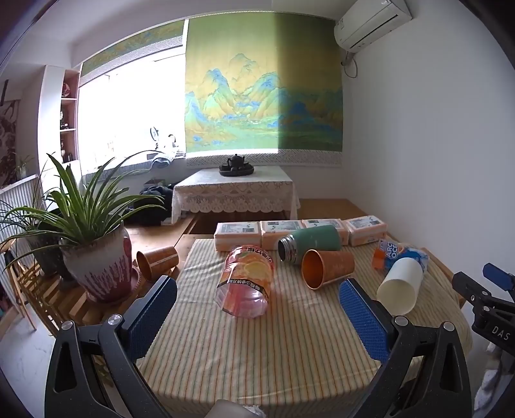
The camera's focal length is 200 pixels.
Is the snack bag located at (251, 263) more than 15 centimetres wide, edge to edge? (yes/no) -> No.
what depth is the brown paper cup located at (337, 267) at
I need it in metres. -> About 0.316 metres.
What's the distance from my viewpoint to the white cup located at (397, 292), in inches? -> About 9.5 inches.
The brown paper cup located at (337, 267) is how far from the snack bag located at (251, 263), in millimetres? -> About 150 millimetres.
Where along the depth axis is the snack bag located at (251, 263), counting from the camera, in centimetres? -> About 28.6 centimetres.
